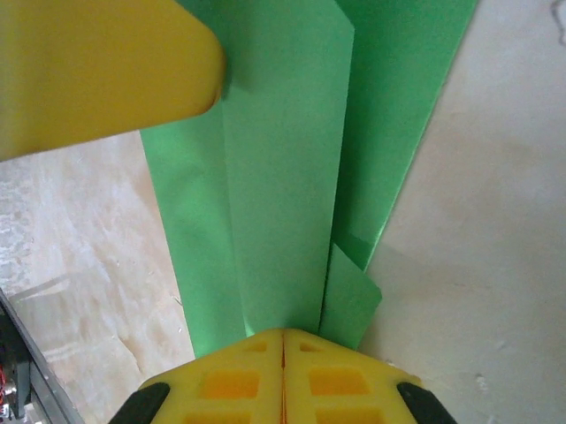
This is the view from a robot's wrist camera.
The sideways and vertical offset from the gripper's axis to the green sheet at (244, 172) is 1.1 cm to the left and 4.3 cm up.
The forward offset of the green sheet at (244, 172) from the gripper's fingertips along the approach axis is 1.8 cm.
